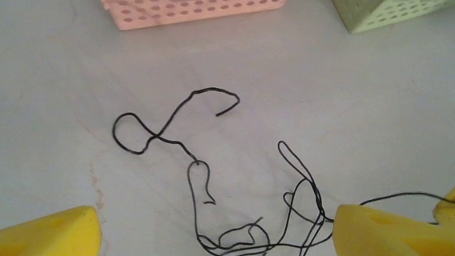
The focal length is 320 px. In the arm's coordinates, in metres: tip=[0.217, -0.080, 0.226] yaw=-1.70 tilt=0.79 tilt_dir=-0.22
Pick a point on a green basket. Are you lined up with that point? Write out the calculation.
Green basket: at (388, 14)
Where the gripper would land if lowered straight down: (195, 217)
Error right in the picture ~ 0.203 m
Error up in the picture ~ 0.204 m
Picture right, in the arm's axes = (cos(yaw), sin(yaw)) = (cos(-1.70), sin(-1.70)) = (-0.129, -0.992)
Picture up, in the arm's axes = (-sin(yaw), cos(yaw)) = (0.992, -0.129)
Move = error right * picture right + error up * picture up = 0.203 * (-0.129, -0.992) + 0.204 * (0.992, -0.129) = (0.176, -0.228) m
Goal = tip + move = (0.217, -0.080) + (0.176, -0.228) = (0.393, -0.308) m
Length of the move = sqrt(0.176**2 + (-0.228)**2) = 0.288 m
Lined up (within 0.02 m)? 0.288 >= 0.02, so no
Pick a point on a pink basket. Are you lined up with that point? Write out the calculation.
Pink basket: at (195, 5)
Where the gripper would land if lowered straight down: (195, 217)
Error right in the picture ~ -0.003 m
Error up in the picture ~ 0.204 m
Picture right, in the arm's axes = (cos(yaw), sin(yaw)) = (cos(-1.70), sin(-1.70)) = (-0.129, -0.992)
Picture up, in the arm's axes = (-sin(yaw), cos(yaw)) = (0.992, -0.129)
Move = error right * picture right + error up * picture up = -0.003 * (-0.129, -0.992) + 0.204 * (0.992, -0.129) = (0.203, -0.023) m
Goal = tip + move = (0.217, -0.080) + (0.203, -0.023) = (0.420, -0.103) m
Length of the move = sqrt(0.203**2 + (-0.023)**2) = 0.204 m
Lined up (within 0.02 m)? 0.204 >= 0.02, so no
